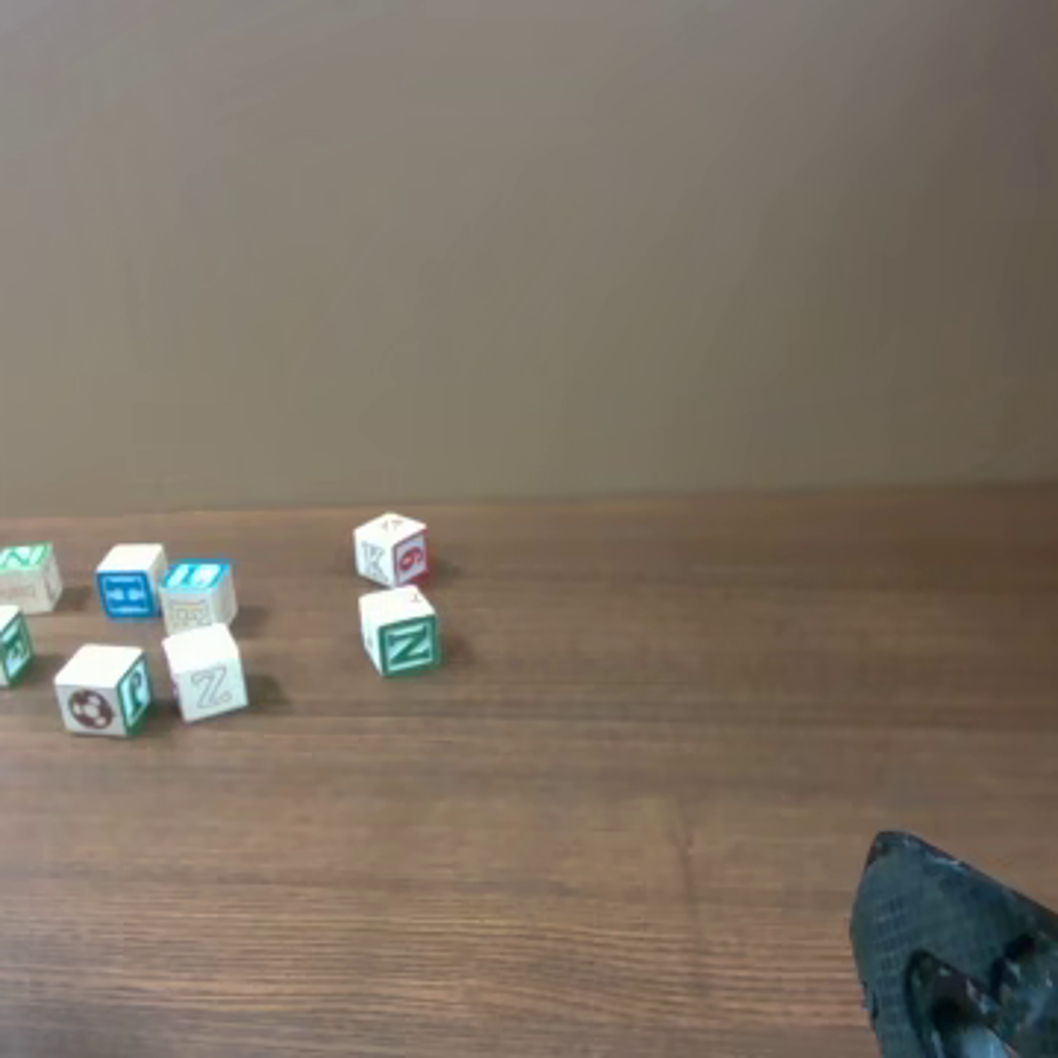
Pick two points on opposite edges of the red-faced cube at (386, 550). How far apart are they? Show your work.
Physical span ≈ 4.1 cm
Endpoints: (355, 554), (428, 547)
Apparent span = √((428 − 355)² + (554 − 547)²) = 73 px
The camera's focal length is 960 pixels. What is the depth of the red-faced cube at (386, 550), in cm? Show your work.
Distance = focal length × physical span / apparent span = 960 × 4.1 / 73 = 53.9 cm
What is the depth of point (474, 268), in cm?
57.3
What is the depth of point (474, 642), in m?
0.48
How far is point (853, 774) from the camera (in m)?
0.37
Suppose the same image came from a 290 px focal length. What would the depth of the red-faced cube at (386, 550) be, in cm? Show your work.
Distance = focal length × physical span / apparent span = 290 × 4.1 / 73 = 16.3 cm
